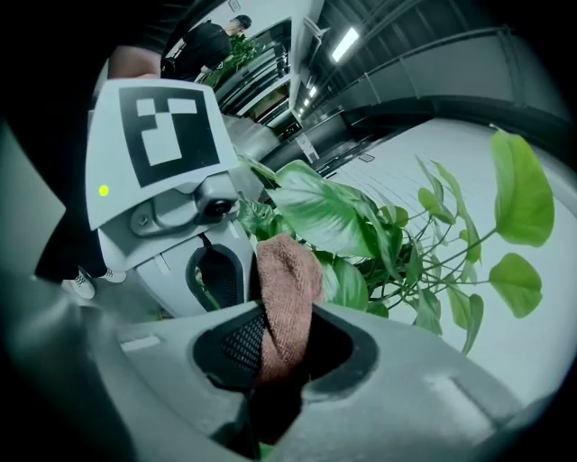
[request] Which one is deeper in the image, the spot at pixel [310, 191] or the spot at pixel [264, 247]? Reply in plain English.
[reply] Probably the spot at pixel [310, 191].
[request] Which one is deeper in the image, the spot at pixel [207, 304] or the spot at pixel [306, 286]? Reply in plain English.
[reply] Probably the spot at pixel [207, 304].
[request] Which one is deeper in the image, the spot at pixel [242, 173] or the spot at pixel [185, 291]? Reply in plain English.
[reply] Probably the spot at pixel [242, 173].
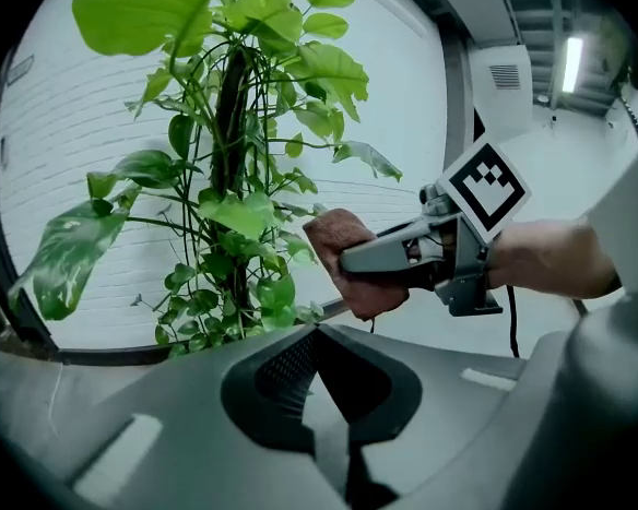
[request] Which one is deeper in the image, the spot at pixel [207, 323] or the spot at pixel [276, 179]? Reply in plain English.
[reply] Probably the spot at pixel [207, 323].
[request] Which one is deeper in the image, the spot at pixel [424, 153] or the spot at pixel [225, 292]? Reply in plain English.
[reply] Probably the spot at pixel [424, 153].
[request] Which one is deeper in the image, the spot at pixel [366, 122] or the spot at pixel [386, 329]? Reply in plain English.
[reply] Probably the spot at pixel [386, 329].
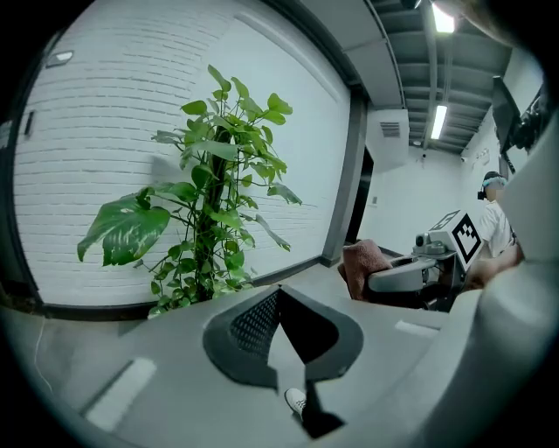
[request] Which one is deeper in the image, the spot at pixel [235, 213] or the spot at pixel [380, 221]? Reply in plain English.
[reply] Probably the spot at pixel [380, 221].
[request] Which one is deeper in the image, the spot at pixel [325, 242] or the spot at pixel [386, 253]? Reply in plain English.
[reply] Probably the spot at pixel [386, 253].
[request] Which one is deeper in the image, the spot at pixel [331, 178] or the spot at pixel [375, 212]? Reply in plain English.
[reply] Probably the spot at pixel [375, 212].
